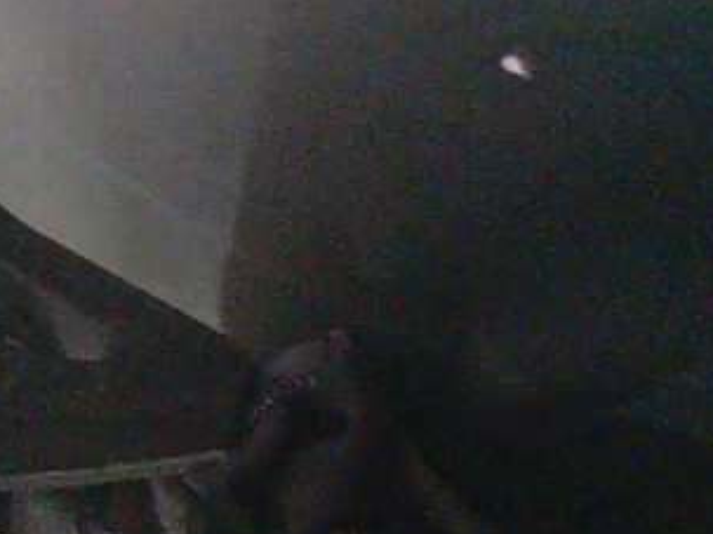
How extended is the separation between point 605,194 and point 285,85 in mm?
43

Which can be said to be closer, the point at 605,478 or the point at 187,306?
the point at 605,478

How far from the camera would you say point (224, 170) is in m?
0.121

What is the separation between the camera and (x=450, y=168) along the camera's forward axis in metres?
0.091

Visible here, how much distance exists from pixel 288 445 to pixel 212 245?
0.126 feet

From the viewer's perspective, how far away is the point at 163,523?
101 millimetres

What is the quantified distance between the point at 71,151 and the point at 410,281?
0.081 meters

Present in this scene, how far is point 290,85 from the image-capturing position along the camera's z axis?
0.351 ft

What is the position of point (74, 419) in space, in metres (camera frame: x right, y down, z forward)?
(-0.028, 0.015, 0.089)

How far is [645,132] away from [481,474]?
1.55 inches

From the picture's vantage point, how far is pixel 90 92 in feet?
0.475

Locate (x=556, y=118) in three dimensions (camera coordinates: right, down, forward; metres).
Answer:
(0.017, -0.013, 0.081)

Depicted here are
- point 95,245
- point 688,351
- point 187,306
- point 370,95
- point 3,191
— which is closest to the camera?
point 688,351

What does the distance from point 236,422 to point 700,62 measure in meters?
0.057

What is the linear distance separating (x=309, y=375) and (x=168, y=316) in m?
0.018

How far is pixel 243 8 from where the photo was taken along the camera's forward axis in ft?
0.363

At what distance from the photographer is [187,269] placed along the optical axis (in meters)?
0.133

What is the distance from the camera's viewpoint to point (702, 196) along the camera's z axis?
0.073 metres

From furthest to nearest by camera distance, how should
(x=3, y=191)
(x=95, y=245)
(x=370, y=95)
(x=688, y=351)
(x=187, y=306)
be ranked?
(x=3, y=191) > (x=95, y=245) > (x=187, y=306) > (x=370, y=95) > (x=688, y=351)

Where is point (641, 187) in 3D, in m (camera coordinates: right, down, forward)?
(0.022, -0.006, 0.077)

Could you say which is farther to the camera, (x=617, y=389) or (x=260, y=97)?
(x=260, y=97)

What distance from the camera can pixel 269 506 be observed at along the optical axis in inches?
3.74

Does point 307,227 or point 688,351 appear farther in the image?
point 307,227
